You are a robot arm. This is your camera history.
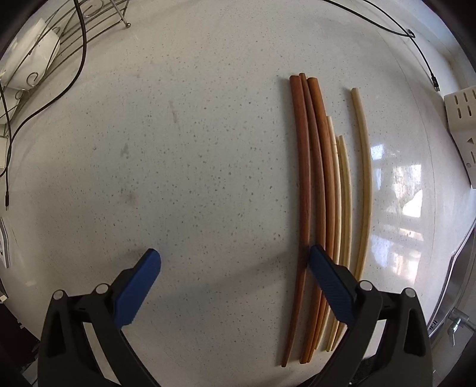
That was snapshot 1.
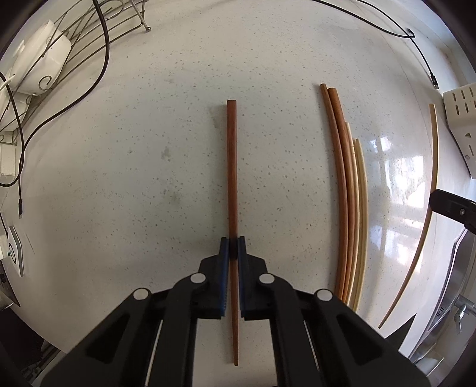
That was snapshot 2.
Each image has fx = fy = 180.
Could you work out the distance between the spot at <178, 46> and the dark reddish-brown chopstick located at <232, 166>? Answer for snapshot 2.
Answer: Around 122mm
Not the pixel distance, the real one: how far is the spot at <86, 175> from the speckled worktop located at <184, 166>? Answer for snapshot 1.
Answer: Around 86mm
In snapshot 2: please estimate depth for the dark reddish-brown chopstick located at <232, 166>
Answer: Around 120mm
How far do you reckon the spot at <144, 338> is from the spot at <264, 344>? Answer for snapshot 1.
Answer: Around 108mm
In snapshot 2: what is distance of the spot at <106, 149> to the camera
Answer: Around 121mm
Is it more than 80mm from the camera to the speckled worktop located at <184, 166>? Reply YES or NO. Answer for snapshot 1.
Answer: YES
